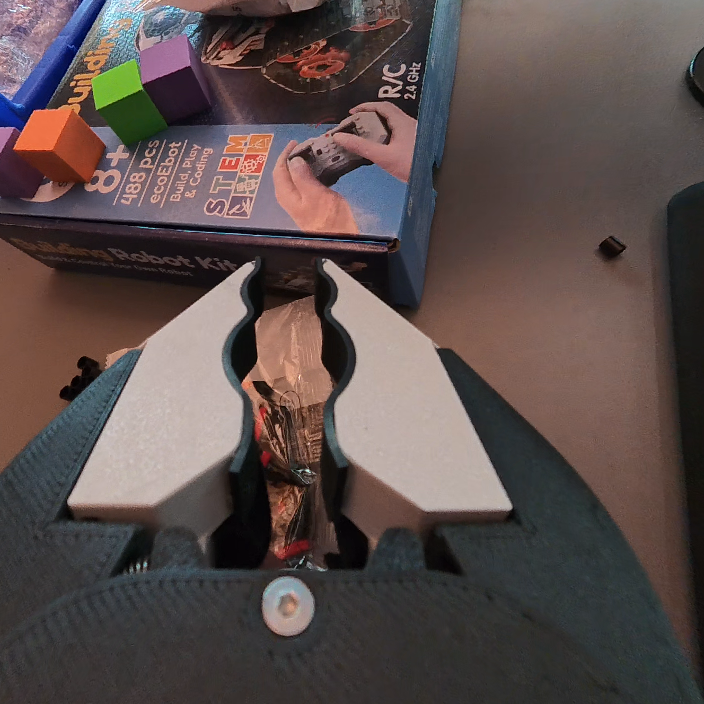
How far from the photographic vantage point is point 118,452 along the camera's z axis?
68mm

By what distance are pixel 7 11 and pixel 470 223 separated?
1.242ft

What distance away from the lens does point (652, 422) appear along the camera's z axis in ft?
0.648

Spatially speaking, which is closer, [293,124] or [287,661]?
[287,661]

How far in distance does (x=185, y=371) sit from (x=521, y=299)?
0.178 metres

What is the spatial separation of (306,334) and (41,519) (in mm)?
158

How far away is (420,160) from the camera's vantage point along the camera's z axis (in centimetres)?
19.6

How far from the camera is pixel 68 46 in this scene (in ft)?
0.816

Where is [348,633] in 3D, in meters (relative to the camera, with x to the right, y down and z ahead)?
(-0.001, 0.031, 0.051)

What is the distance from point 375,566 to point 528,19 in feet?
1.119

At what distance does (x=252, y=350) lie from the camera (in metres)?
0.105

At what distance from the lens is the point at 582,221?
0.228m

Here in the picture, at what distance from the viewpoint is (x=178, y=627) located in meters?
0.048

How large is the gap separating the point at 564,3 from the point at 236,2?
0.212 meters

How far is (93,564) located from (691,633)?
0.201m

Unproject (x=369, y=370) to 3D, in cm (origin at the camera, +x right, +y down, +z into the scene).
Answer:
(0.3, 0.3, 9.1)

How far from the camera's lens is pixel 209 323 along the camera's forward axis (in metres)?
0.098

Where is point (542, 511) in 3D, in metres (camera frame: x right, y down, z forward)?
(0.027, 0.023, 0.070)

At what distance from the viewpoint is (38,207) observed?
0.643ft
